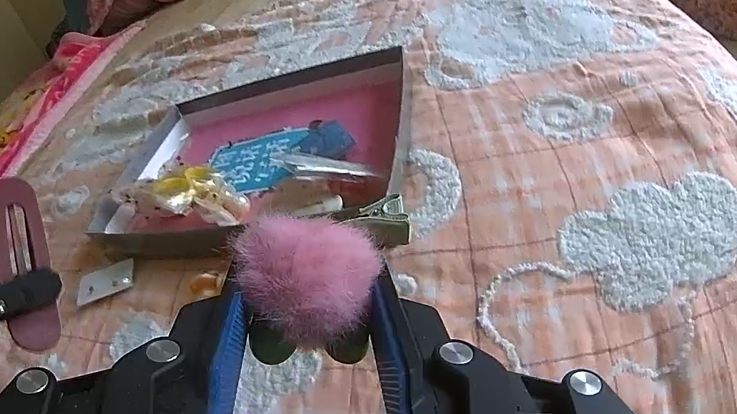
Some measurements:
If the box at <365, 91> is the reference, is the pink pompom closer to the camera or farther away?
[a] farther [b] closer

b

Looking at the gripper camera image, is the pink pompom wider than 0.06m?
[a] No [b] Yes

a

